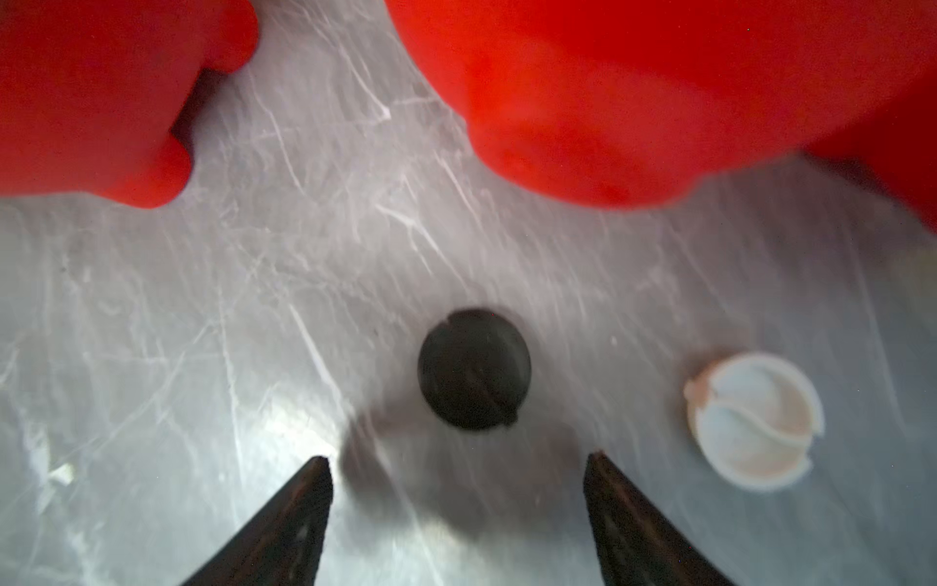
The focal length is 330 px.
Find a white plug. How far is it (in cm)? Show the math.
Pixel: (755, 421)
Opposite edges: (698, 445), (818, 398)
Span in the image = sqrt((818 - 698)**2 + (445 - 398)**2) = 129 px
Actual span ~ 3.6 cm
Distance = focal length * actual span / span in the image = 330 * 3.6 / 129 = 9.2 cm
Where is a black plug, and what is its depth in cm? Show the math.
Pixel: (473, 369)
Opposite edges: (418, 378), (531, 361)
Span in the image = sqrt((531 - 418)**2 + (378 - 361)**2) = 114 px
Actual span ~ 3.4 cm
Distance = focal length * actual span / span in the image = 330 * 3.4 / 114 = 9.8 cm
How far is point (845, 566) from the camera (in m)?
0.100
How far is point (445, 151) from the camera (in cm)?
10.7
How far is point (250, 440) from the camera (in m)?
0.106
